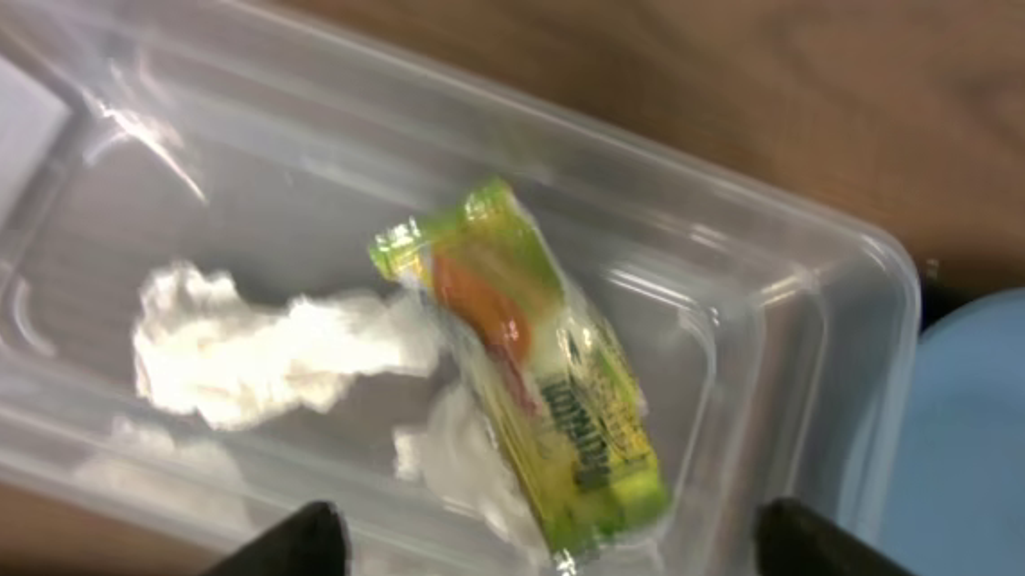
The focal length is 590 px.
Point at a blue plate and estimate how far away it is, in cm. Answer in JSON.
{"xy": [998, 528], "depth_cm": 26.4}
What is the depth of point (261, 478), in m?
0.234
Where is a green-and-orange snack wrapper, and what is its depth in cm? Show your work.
Pixel: (544, 366)
Edge pixels: (443, 213), (634, 532)
Apparent size = sqrt((634 - 443)**2 + (532 - 213)**2) = 372 px
Actual size ~ 12.4 cm
Depth = focal length * actual size / apparent size = 590 * 12.4 / 372 = 19.7 cm
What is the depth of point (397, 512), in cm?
23.8
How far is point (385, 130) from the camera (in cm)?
22.1
